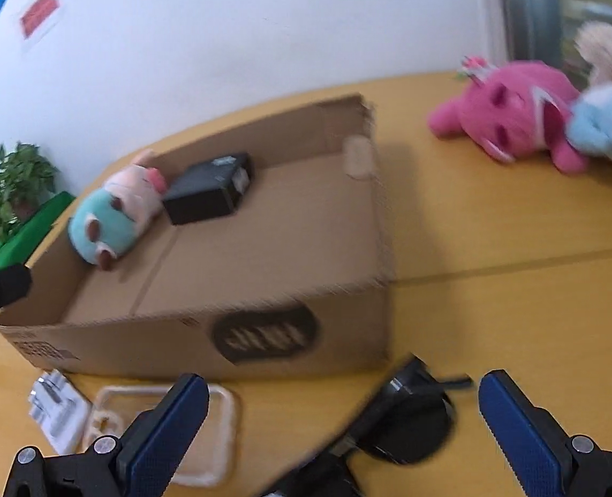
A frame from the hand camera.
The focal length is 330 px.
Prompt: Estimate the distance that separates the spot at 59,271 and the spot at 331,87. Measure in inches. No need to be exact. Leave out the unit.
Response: 31

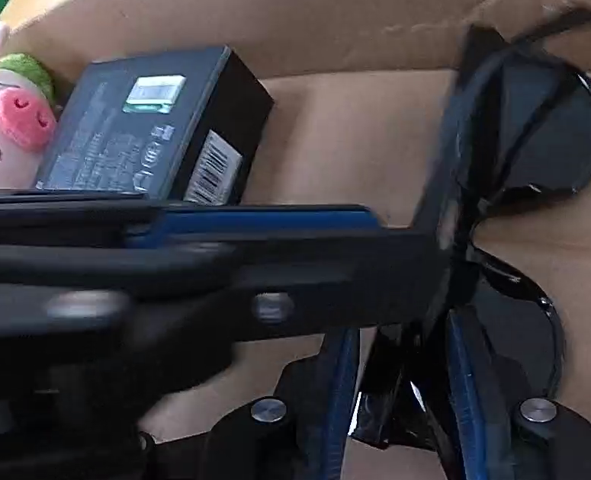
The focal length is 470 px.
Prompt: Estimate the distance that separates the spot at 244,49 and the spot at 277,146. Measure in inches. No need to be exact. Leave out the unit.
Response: 2

